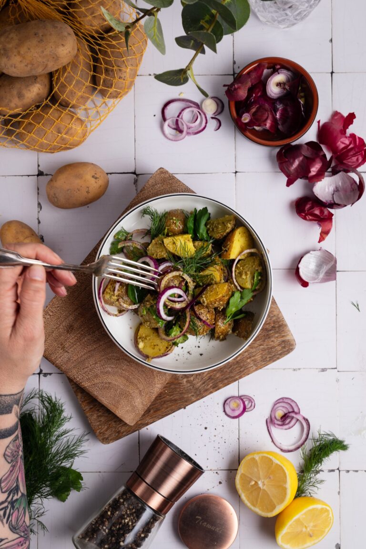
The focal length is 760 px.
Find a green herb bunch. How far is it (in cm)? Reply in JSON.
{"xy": [48, 452], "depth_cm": 78.6}
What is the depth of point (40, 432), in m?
0.787
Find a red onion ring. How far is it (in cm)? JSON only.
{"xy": [302, 437], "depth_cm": 80.9}
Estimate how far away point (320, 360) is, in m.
0.812
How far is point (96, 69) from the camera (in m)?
0.760
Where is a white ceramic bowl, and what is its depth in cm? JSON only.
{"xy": [193, 346], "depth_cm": 75.6}
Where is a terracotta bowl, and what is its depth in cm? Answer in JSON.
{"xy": [308, 104], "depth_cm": 77.8}
